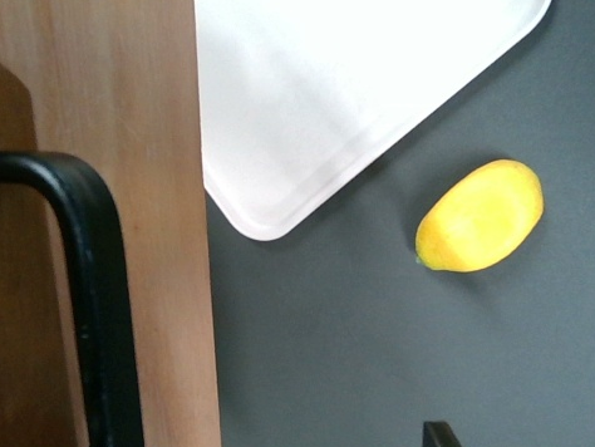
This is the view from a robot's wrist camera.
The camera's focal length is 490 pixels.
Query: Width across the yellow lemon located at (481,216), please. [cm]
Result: 5.4 centimeters.
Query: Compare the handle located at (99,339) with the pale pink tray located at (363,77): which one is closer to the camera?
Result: The handle.
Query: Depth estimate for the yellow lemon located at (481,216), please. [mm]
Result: 289 millimeters.
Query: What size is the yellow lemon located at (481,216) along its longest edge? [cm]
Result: 8.3 centimeters.
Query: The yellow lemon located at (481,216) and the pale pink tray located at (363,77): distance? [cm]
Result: 12.6 centimeters.
